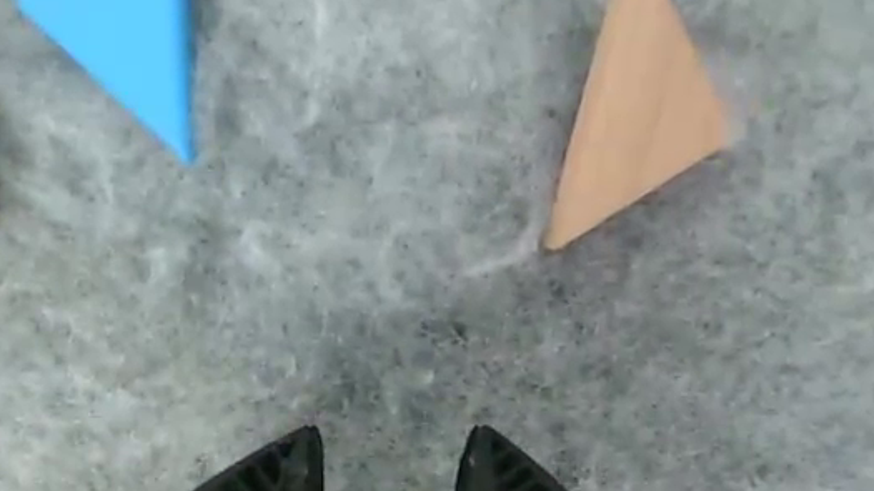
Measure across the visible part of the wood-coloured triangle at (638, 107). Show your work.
Physical span ≈ 2.5 cm
Endpoints: (583, 93), (731, 133)
Span in pixels = √((731 - 583)² + (133 - 93)²) = 153 px
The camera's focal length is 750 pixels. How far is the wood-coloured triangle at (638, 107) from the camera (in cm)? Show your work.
Depth = focal length · physical span / span in pixels = 750 · 2.5 / 153 = 12.3 cm
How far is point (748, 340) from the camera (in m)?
0.139
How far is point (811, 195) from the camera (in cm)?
13.6
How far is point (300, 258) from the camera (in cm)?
13.0
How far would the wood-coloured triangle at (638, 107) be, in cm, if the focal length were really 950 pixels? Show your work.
Depth = focal length · physical span / span in pixels = 950 · 2.5 / 153 = 15.5 cm
